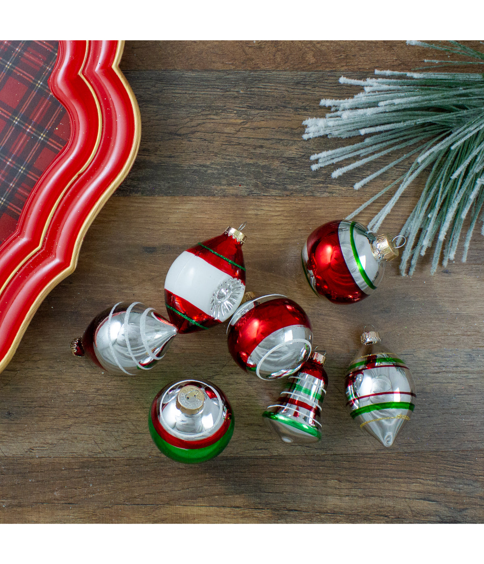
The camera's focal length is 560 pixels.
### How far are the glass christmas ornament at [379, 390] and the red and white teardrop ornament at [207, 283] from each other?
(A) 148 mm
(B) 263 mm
(A)

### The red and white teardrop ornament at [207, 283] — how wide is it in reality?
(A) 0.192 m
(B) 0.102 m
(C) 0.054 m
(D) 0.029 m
(C)

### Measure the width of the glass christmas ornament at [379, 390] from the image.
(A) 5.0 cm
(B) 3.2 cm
(A)

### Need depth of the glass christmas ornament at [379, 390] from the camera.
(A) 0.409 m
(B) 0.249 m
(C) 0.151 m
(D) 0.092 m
(A)

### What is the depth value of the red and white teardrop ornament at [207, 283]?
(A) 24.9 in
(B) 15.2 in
(B)

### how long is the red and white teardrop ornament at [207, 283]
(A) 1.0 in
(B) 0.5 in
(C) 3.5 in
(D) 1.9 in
(C)

